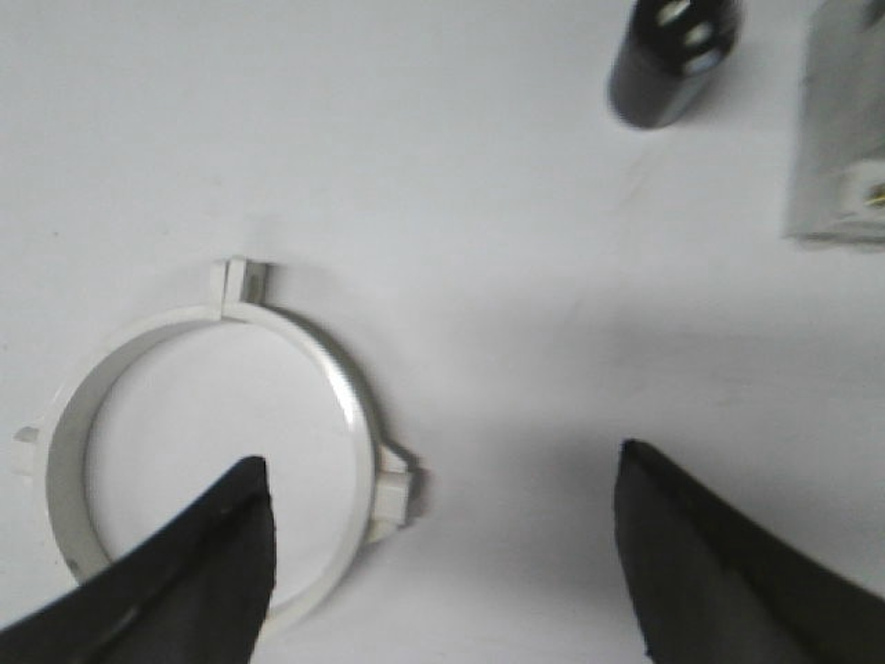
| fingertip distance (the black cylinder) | 144 millimetres |
